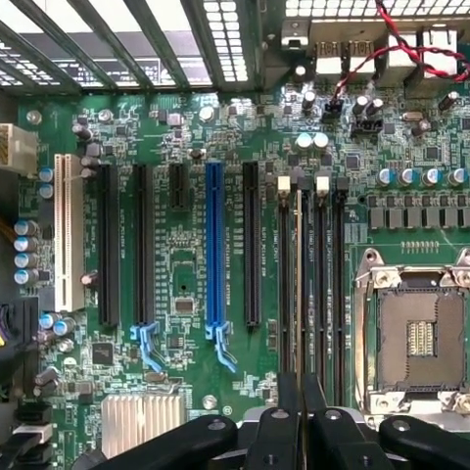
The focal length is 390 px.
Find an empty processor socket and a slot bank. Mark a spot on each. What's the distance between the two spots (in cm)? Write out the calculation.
Empty processor socket: at (420, 337), depth ≈ 22.0 cm
Slot bank: at (320, 284), depth ≈ 21.8 cm
Difference in the image plane ≈ 6.5 cm
Depth difference = 22.0 - 21.8 = 0.2 cm
Total distance = √(difference in the image plane² + depth difference²) = √(6.5² + 0.2²) = 6.5 cm
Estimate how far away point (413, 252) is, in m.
0.221
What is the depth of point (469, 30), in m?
0.195
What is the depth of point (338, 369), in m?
0.218
